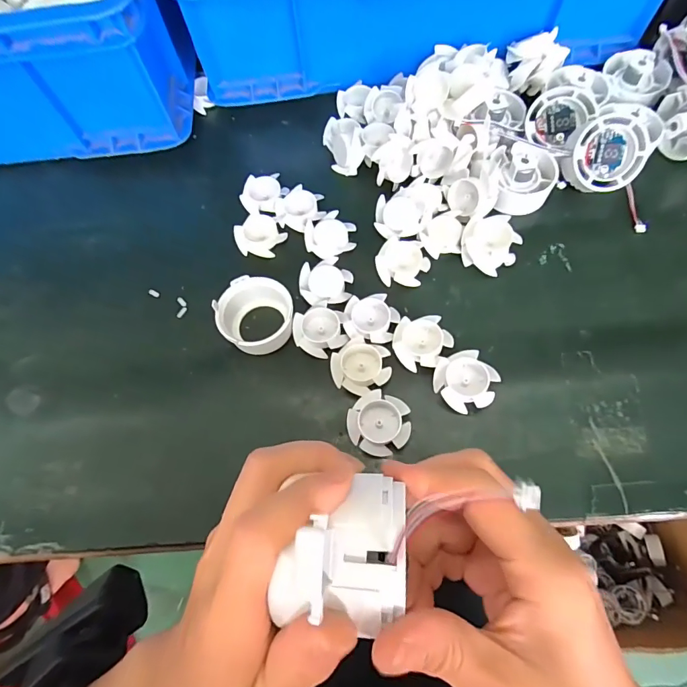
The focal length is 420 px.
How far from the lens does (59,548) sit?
0.265 meters

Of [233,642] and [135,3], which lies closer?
[233,642]

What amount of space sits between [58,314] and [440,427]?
306 millimetres

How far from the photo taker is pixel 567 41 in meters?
0.377

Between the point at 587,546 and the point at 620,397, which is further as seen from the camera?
the point at 587,546

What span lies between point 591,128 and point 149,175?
14.72 inches

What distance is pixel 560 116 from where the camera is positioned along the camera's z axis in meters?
0.342

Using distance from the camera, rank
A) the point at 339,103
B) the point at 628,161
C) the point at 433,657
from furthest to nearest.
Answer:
the point at 339,103, the point at 628,161, the point at 433,657

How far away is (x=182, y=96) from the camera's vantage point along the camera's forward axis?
39.7cm

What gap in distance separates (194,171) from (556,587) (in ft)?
1.317

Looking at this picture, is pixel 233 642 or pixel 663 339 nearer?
pixel 233 642

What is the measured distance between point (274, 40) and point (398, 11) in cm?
10.9

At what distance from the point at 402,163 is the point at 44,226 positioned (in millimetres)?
320

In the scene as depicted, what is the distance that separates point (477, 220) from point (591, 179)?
0.329ft

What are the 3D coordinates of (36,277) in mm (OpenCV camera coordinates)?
(-257, -55, 351)

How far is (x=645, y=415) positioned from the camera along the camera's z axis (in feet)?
0.895

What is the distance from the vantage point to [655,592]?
2.500ft

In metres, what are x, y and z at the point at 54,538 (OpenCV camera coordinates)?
(-0.183, 0.124, 0.266)

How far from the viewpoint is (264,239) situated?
1.136 ft

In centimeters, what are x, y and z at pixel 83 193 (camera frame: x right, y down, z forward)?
(-23.9, -13.7, 38.5)

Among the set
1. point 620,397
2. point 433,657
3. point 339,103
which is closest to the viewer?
point 433,657

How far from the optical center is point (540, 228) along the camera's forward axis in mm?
339

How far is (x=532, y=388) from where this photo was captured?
285 mm
